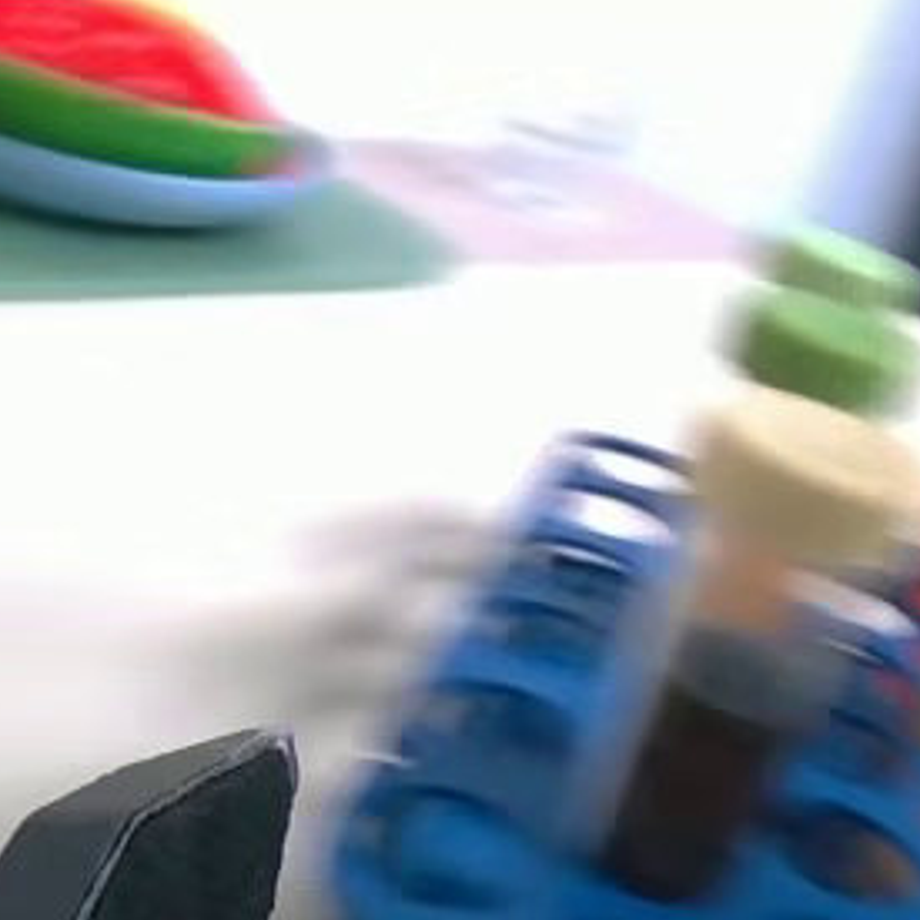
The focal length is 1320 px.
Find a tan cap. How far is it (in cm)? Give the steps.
Pixel: (797, 473)
Edges: (702, 426), (897, 523)
Apparent span = sqrt((897 - 702)^2 + (523 - 426)^2) = 218 px
Physical span: about 3.0 cm
Depth = focal length * physical span / apparent span = 1320 * 3.0 / 218 = 18.2 cm
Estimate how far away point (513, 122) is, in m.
0.777
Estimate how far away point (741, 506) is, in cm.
18.1
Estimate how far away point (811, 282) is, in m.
0.303
